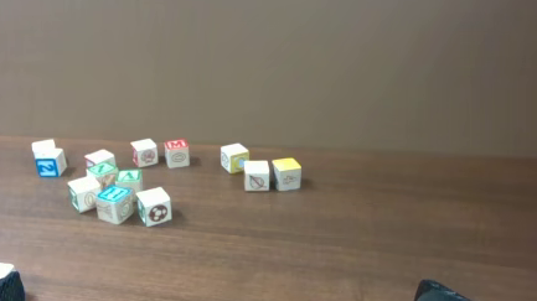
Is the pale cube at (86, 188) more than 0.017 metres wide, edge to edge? Yes
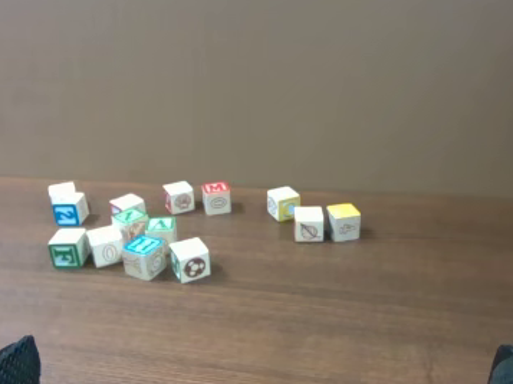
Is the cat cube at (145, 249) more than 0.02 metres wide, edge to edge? Yes
